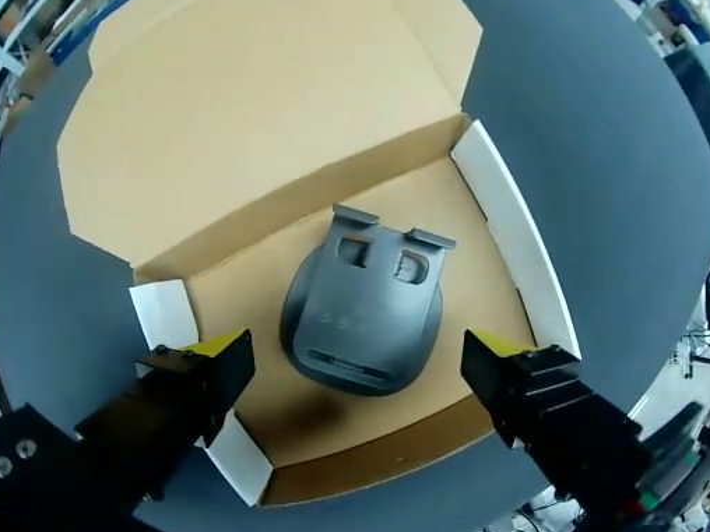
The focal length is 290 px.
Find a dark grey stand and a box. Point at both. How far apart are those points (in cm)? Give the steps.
Dark grey stand: pixel (361, 320), depth ≈ 13.5 cm
Box: pixel (262, 99), depth ≈ 12.6 cm
Offset in the image plane ≈ 11.6 cm
Depth offset = 13.5 − 12.6 = 0.9 cm
Total distance = √(offset in the image plane² + depth offset²) = √(11.6² + 0.9²) = 11.6 cm
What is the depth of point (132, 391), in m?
0.052
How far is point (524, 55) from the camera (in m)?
0.183
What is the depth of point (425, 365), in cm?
15.1
